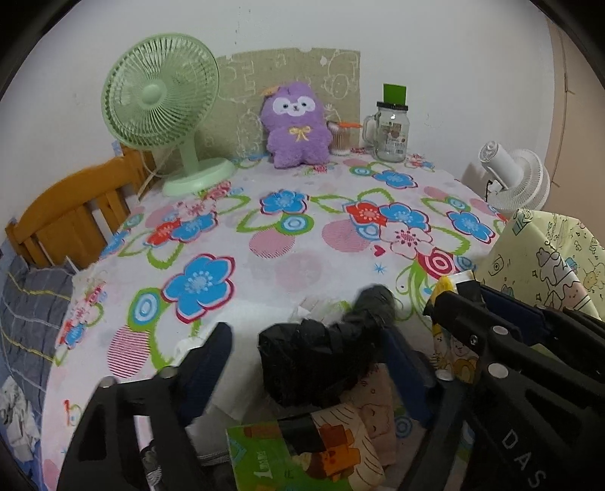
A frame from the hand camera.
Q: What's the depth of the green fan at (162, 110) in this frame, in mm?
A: From the lens, the green fan at (162, 110) is about 251 millimeters away.
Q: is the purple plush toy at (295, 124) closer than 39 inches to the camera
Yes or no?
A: Yes.
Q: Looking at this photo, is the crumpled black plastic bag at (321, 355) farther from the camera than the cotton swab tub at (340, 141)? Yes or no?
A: No.
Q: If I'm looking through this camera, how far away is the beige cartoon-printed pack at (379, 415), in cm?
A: In this image, the depth of the beige cartoon-printed pack at (379, 415) is roughly 11.6 centimeters.
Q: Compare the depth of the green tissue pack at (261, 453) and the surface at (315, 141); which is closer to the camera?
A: Of the green tissue pack at (261, 453) and the surface at (315, 141), the camera is closer to the green tissue pack at (261, 453).
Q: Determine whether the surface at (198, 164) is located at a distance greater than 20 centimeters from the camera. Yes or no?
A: Yes.
